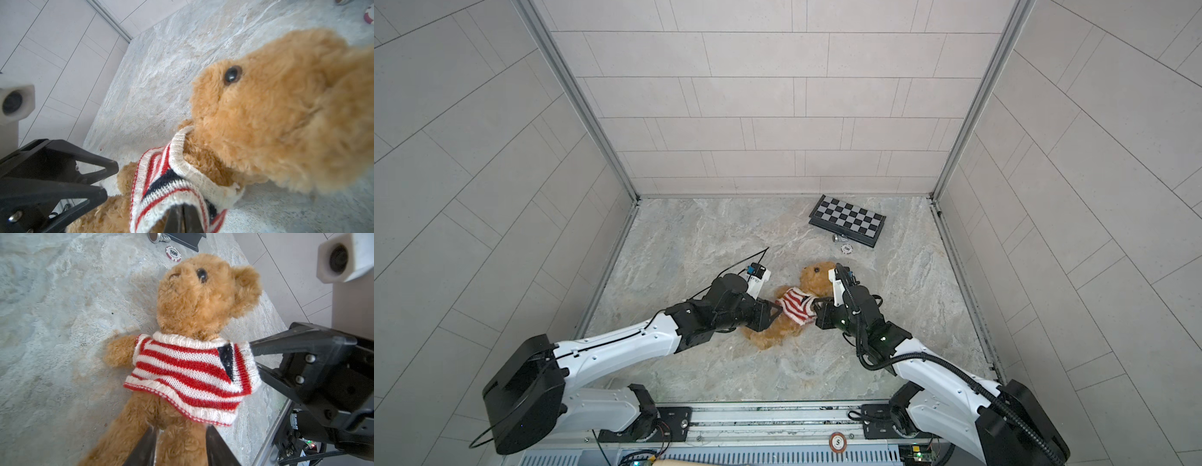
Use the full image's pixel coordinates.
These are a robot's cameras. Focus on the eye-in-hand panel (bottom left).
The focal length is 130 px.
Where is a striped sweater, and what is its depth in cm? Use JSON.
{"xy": [182, 370], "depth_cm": 13.5}
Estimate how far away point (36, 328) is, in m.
0.17
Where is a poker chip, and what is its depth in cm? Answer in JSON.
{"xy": [173, 253], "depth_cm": 31.7}
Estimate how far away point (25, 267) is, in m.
0.18
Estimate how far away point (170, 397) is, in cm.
12.5
